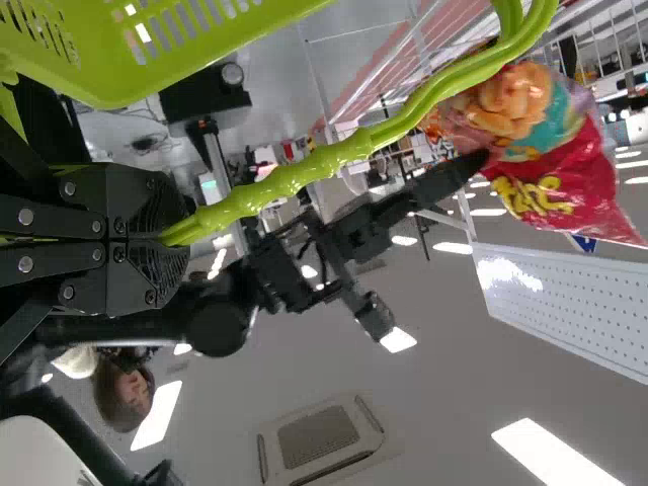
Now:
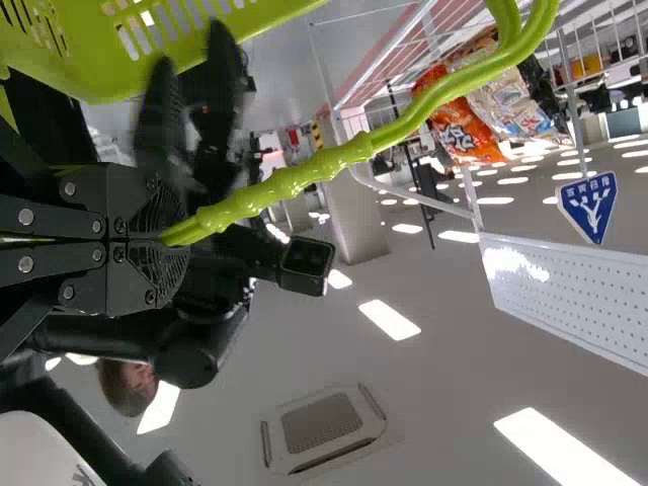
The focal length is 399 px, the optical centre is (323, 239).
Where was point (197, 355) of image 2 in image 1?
moved
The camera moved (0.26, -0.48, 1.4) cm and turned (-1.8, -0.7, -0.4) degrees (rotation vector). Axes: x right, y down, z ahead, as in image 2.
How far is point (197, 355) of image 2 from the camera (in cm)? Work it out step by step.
Match in image 1: it moved, so can't triangulate
Depth by eye: about 40.3 cm
